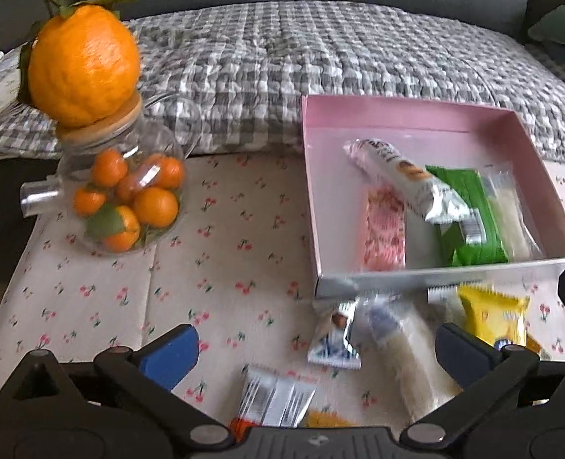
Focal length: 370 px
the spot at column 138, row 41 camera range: 0.60 metres.
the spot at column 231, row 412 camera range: 0.24 metres.
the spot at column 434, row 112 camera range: 0.37 metres.
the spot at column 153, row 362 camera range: 0.10 metres.
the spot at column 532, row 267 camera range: 0.26 metres.
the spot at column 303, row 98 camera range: 0.35 metres.
